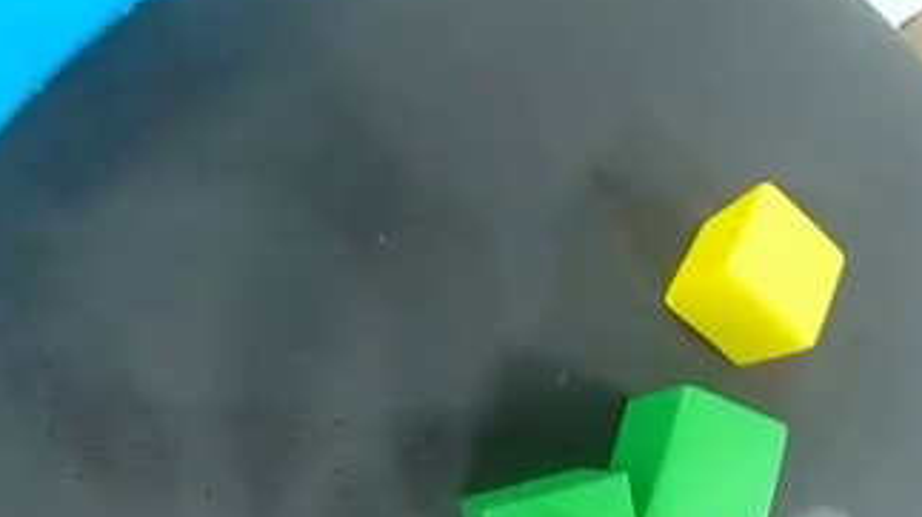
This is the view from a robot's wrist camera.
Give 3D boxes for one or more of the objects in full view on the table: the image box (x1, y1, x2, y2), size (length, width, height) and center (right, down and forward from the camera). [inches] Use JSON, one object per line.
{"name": "yellow cube", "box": [665, 183, 845, 366], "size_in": [1.3, 1.2, 1.1], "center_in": [2.7, 0.2, 5.4]}

